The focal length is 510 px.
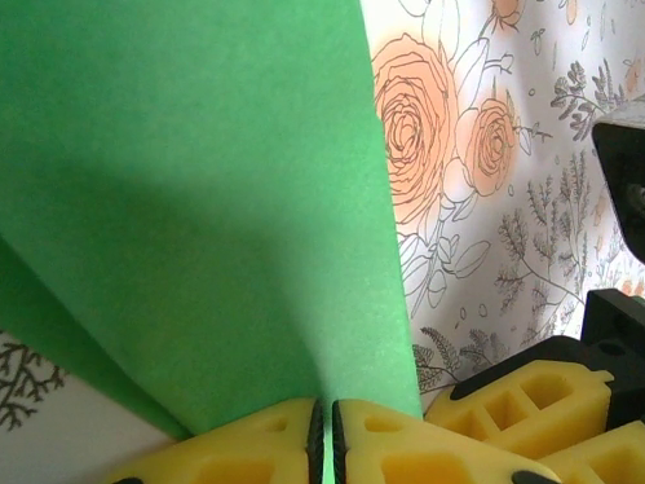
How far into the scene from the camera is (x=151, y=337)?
0.07m

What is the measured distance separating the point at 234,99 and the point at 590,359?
0.12m

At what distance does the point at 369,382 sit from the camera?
0.10m

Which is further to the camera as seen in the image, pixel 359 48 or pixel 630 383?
pixel 630 383

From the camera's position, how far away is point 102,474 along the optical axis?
69 mm

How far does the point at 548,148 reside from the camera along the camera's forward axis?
6.63 inches

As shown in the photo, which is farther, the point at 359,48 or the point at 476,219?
the point at 476,219

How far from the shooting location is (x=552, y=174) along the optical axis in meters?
0.17

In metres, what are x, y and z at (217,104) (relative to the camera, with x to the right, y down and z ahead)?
(-0.014, -0.018, 0.066)

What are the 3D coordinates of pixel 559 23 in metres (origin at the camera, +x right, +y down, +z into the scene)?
(0.074, -0.068, 0.156)

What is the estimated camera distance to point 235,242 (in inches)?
2.88

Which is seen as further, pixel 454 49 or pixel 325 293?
pixel 454 49

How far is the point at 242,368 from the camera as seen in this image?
80mm

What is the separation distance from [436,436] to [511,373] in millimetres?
72

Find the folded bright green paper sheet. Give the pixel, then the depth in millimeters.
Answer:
[159,158], 62 millimeters

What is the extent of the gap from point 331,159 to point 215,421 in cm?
4.6

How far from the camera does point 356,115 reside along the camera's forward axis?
0.278 feet
